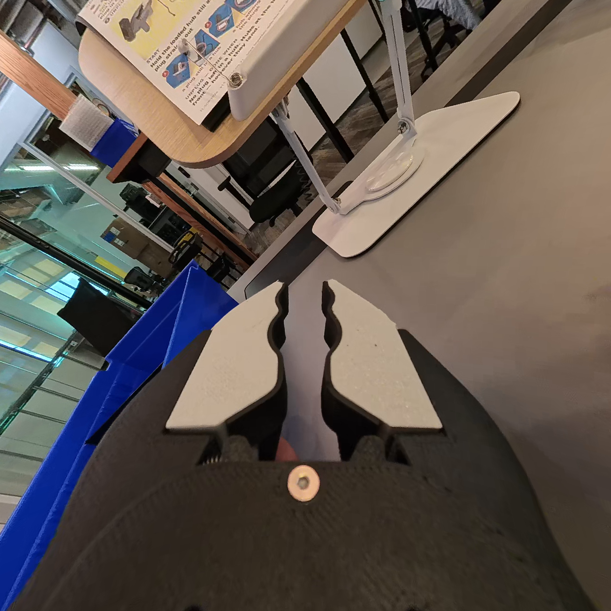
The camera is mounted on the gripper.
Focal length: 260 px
Comparing the spot at (52, 13) and the blue bin @ (149, 363), the more distant object is the spot at (52, 13).
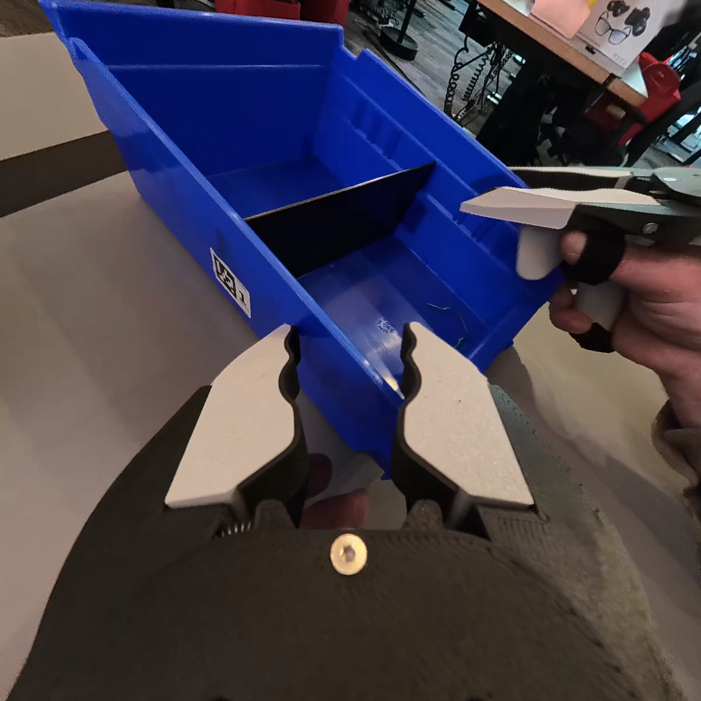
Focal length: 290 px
Comparing the white sticker @ (230, 282) and the blue plastic bin @ (227, 114), the more distant object is the blue plastic bin.
